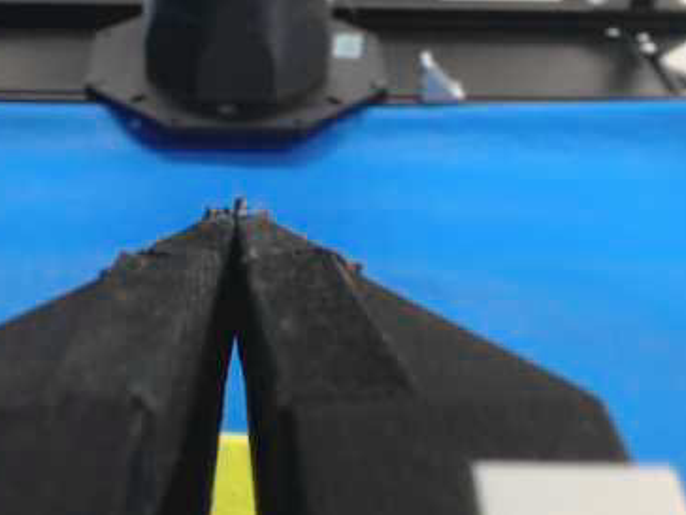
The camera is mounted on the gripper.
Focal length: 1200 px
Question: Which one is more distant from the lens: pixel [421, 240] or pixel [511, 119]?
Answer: pixel [511, 119]

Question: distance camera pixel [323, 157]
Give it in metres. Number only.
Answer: 0.711

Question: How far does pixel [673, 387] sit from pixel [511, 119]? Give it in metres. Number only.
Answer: 0.251

